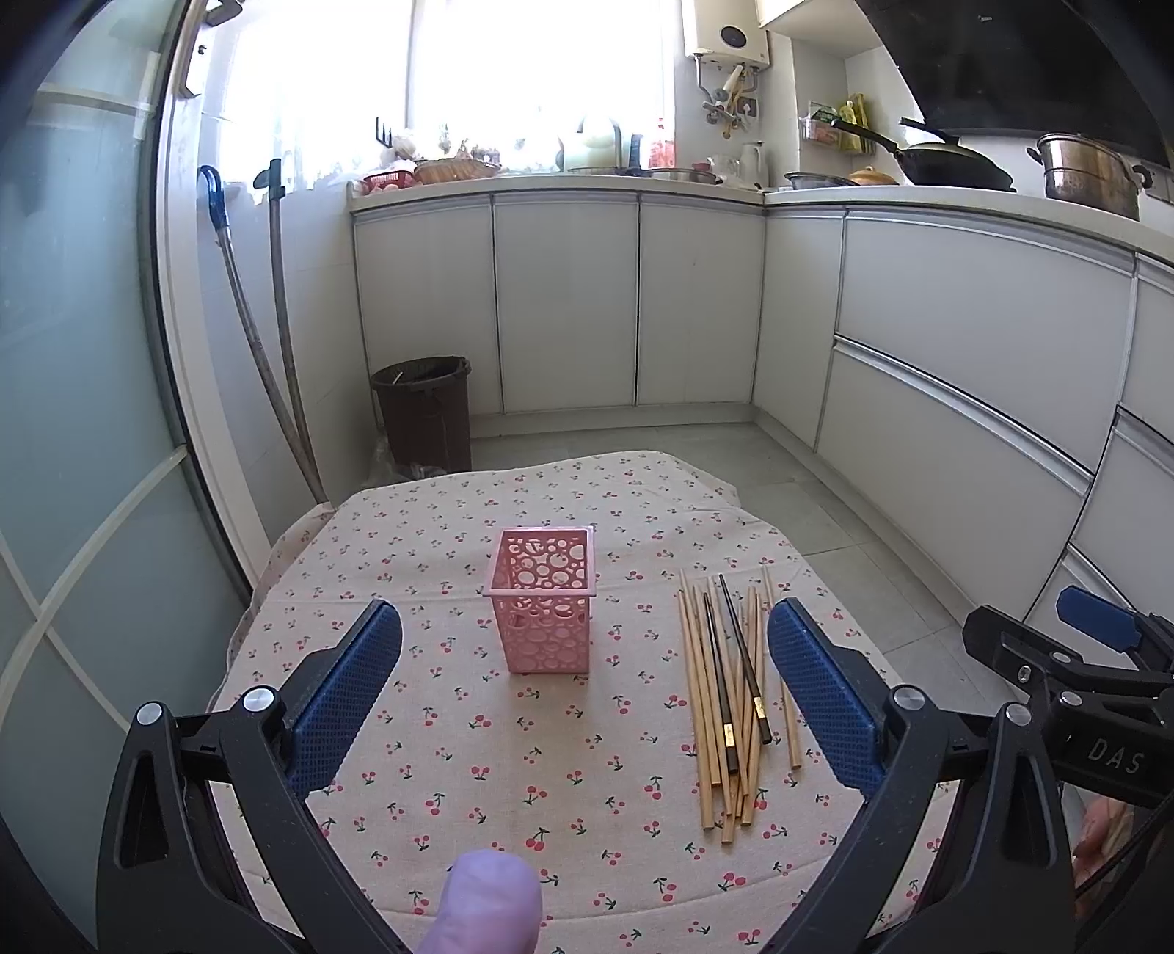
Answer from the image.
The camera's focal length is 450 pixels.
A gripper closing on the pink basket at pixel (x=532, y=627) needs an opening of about 68 millimetres.
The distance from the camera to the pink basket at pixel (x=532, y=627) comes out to 316 millimetres.
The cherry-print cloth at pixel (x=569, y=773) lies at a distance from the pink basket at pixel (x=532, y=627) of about 112 millimetres.
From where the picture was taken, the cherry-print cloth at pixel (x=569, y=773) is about 267 millimetres away.
